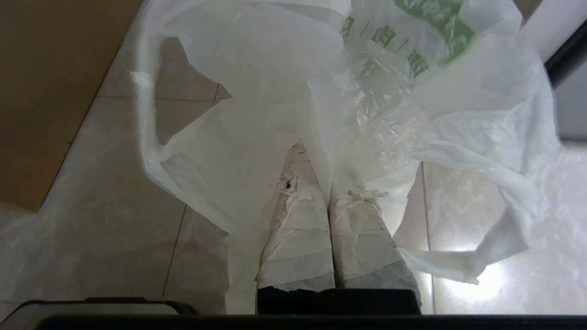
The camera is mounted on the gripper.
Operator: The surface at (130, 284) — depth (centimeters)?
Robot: 69.2
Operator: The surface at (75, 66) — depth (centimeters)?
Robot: 87.3
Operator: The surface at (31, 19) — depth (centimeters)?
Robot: 74.0
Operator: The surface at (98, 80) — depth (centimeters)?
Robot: 96.4
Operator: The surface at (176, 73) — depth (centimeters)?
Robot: 98.1
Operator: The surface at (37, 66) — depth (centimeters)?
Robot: 75.6
